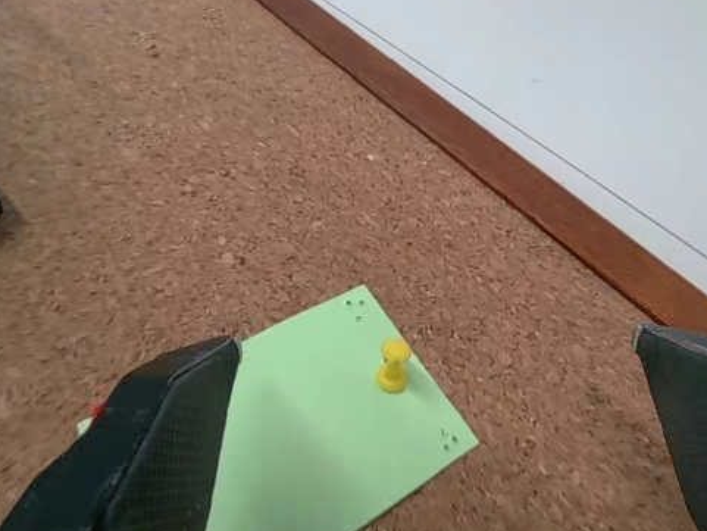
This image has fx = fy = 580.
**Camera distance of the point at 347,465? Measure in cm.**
The depth is 12 cm.

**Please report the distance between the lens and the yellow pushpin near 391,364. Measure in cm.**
The yellow pushpin near 391,364 sits about 13 cm away.

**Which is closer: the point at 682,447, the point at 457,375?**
That's the point at 682,447.

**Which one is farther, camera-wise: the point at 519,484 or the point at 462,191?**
The more distant is the point at 462,191.

